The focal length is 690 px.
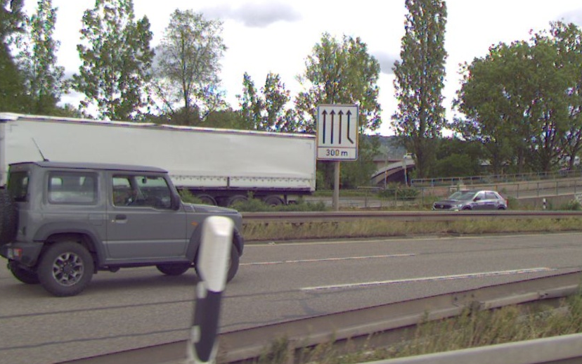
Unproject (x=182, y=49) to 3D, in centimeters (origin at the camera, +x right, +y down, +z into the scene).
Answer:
(-738, -863, 4701)

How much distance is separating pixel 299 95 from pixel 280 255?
41685 millimetres

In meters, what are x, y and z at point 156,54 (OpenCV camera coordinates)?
(-9.67, -8.78, 49.66)

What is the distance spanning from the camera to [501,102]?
65352 mm

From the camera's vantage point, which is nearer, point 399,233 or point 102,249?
point 102,249

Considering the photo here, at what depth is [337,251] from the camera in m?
15.1

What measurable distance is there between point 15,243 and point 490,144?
70.9m

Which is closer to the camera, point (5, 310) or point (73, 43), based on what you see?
point (5, 310)

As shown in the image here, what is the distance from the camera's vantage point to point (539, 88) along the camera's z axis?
209 ft

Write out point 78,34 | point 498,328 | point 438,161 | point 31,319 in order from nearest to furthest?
point 498,328, point 31,319, point 78,34, point 438,161

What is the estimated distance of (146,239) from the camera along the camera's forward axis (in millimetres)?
9525

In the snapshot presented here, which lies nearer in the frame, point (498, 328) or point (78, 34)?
point (498, 328)

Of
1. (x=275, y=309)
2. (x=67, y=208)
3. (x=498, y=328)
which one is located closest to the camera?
(x=498, y=328)

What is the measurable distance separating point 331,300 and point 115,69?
143 feet

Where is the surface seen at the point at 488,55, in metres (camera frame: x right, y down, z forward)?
(20.79, -12.83, 73.30)

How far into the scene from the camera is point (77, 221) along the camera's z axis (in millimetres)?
8962

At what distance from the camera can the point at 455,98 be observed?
70.4 m

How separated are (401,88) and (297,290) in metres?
55.6

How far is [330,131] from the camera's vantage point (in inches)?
818

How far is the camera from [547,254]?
15316mm

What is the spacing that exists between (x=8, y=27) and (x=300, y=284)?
33918 millimetres

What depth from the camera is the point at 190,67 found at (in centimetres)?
4763

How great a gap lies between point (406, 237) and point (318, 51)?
128ft
